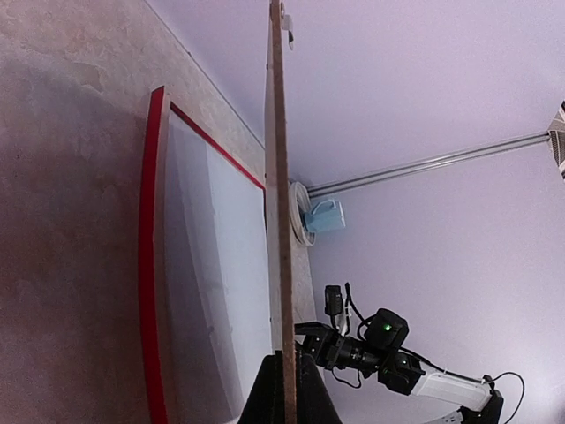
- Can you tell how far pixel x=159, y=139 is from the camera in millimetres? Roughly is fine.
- I'd estimate 312 mm.
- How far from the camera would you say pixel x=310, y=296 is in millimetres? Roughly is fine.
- Somewhere near 844 mm.
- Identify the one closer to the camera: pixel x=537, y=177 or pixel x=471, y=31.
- Pixel x=471, y=31, I think.
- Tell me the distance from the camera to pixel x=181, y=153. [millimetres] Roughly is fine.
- Its depth is about 367 mm.
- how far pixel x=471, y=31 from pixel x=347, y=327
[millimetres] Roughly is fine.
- 629 mm
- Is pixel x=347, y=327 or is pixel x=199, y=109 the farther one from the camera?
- Looks like pixel x=347, y=327.
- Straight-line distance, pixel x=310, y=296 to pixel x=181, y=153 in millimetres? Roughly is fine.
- Around 601 mm, point to point.
